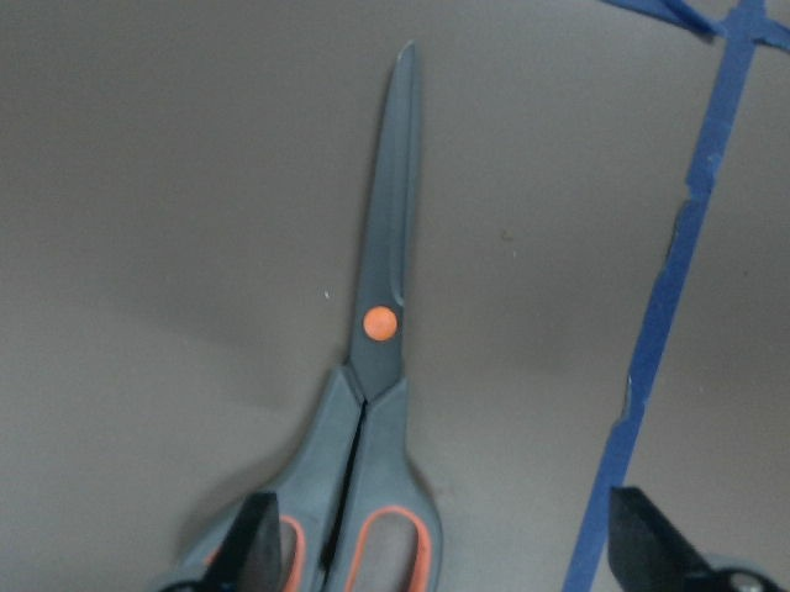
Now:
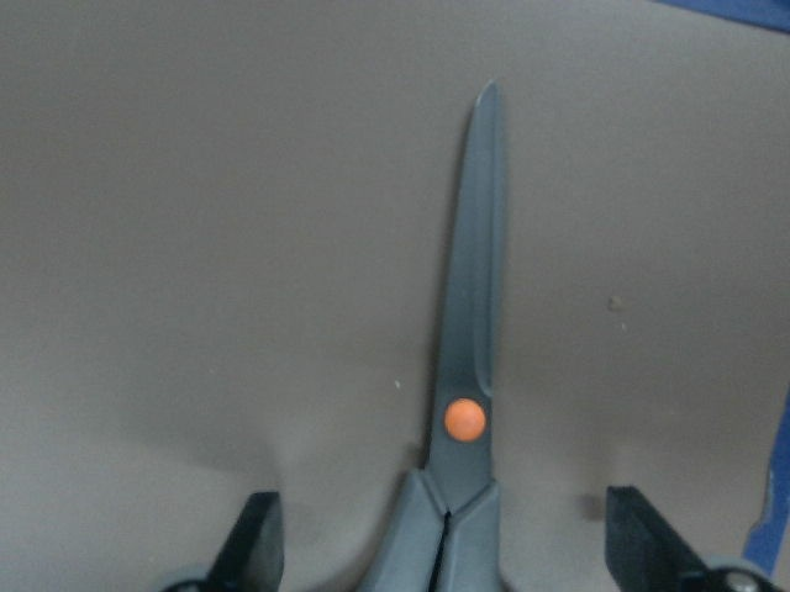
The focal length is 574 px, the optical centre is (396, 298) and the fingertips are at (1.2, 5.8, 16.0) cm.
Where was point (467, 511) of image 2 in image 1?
[380, 399]
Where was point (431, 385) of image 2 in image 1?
[354, 295]
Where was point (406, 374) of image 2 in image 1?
[334, 285]
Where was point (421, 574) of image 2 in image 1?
[342, 449]
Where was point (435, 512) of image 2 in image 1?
[354, 400]
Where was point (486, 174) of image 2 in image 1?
[404, 119]
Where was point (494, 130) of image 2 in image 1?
[412, 82]
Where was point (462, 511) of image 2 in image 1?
[376, 399]
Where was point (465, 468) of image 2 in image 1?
[380, 363]
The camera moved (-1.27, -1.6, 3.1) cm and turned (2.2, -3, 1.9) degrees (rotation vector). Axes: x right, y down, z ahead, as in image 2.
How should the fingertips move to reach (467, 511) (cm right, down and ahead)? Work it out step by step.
In image 1: (380, 399)
Lens distortion: small
With the camera's turn undone = (380, 399) rotated by (-2.2, 3, -1.9) degrees = (414, 422)
Disparity in y = 422 - 511 = -89 px
Pixels from centre = 422 - 298 = 124 px
Depth = (focal length × move down - pixels from centre × move ahead) / disparity = (574 × (-1.6) - 124 × 3.1) / (-89) = (-918.4 - 384.4) / (-89) = -1302.8 / (-89) = 14.6 cm
Right of the camera = (x - centre x) × depth / focal length = (467 - 396) × 14.6 / 574 = 1.8 cm
Down from the camera = (y - centre y) × depth / focal length = (511 - 298) × 14.6 / 574 = 5.4 cm
Offset = (right, down, depth) - fingertips = (1.8, 5.4, 14.6) - (1.2, 5.8, 16.0) = (0.6, -0.4, -1.4) cm
Between the fingers? yes
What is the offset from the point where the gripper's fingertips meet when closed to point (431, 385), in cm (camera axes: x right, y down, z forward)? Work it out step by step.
In image 1: (354, 295)
Lens distortion: small
With the camera's turn undone = (354, 295) rotated by (-2.2, 3, -1.9) degrees = (384, 318)
Disparity in y = 318 - 385 = -67 px
Pixels from centre = 318 - 298 = 20 px
Depth = (focal length × move down - pixels from centre × move ahead) / disparity = (574 × (-1.6) - 20 × 3.1) / (-67) = (-918.4 - 62) / (-67) = -980.4 / (-67) = 14.6 cm
Right of the camera = (x - centre x) × depth / focal length = (431 - 396) × 14.6 / 574 = 0.9 cm
Down from the camera = (y - centre y) × depth / focal length = (385 - 298) × 14.6 / 574 = 2.2 cm
Offset = (right, down, depth) - fingertips = (0.9, 2.2, 14.6) - (1.2, 5.8, 16.0) = (-0.3, -3.6, -1.4) cm
Between the fingers? no
